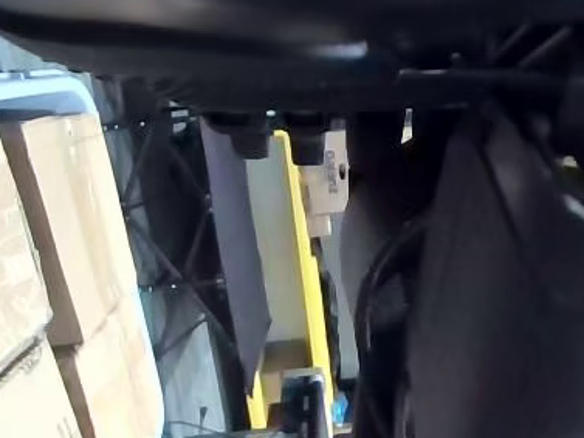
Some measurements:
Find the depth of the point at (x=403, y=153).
About 9.6 cm.
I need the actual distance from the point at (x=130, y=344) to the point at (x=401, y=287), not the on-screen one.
My estimate is 63.0 cm.
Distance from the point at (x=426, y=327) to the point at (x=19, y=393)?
About 50.8 cm.
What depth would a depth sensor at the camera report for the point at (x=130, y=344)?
Maybe 64.9 cm.
